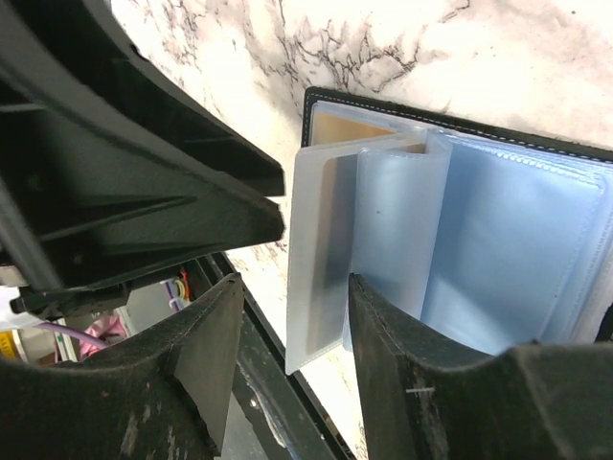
Which would the camera see as farther away: the spot at (x=216, y=341) or the spot at (x=303, y=63)?
the spot at (x=303, y=63)
Who's farther from the camera here, the spot at (x=95, y=61) or the spot at (x=398, y=327)?
the spot at (x=95, y=61)
How far is the spot at (x=95, y=61) to the spot at (x=237, y=270)?
approx. 21.6 centimeters
